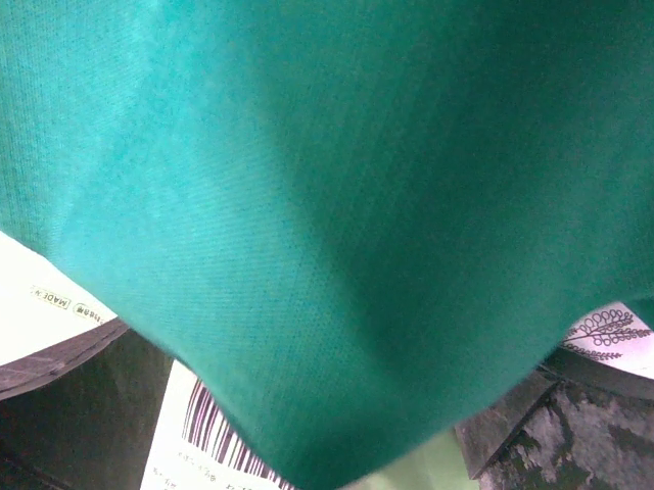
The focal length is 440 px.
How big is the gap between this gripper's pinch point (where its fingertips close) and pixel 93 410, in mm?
74

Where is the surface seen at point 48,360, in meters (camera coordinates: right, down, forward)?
(-0.056, 0.023, 0.085)

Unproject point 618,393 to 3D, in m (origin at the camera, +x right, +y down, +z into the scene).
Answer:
(0.043, 0.022, 0.066)

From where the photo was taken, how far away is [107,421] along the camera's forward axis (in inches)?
3.76

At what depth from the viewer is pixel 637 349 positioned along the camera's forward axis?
0.128 metres

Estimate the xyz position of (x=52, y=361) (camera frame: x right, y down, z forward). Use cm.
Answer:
(-5.4, 2.3, 8.4)

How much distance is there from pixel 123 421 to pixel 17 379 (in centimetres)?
3.5

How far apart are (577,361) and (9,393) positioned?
101 mm

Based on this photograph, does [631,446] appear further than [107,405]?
No

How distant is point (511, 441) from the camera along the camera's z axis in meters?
0.095

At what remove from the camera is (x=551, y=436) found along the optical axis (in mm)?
80

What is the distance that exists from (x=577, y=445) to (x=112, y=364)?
0.093m

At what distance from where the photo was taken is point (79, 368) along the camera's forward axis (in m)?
0.083

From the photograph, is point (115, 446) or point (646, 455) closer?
point (646, 455)

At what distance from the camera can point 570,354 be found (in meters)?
0.094

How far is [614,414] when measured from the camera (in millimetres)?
64

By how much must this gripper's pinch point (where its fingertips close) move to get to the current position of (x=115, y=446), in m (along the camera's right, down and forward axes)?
(-0.042, 0.027, -0.049)

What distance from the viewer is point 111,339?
3.92 inches

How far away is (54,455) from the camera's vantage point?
7.5cm

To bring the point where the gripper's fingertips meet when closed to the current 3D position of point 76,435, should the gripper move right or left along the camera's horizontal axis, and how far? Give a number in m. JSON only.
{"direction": "left", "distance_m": 0.041}

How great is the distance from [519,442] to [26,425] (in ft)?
0.300

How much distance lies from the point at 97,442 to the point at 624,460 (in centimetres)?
9.5

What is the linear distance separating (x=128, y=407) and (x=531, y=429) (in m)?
0.091
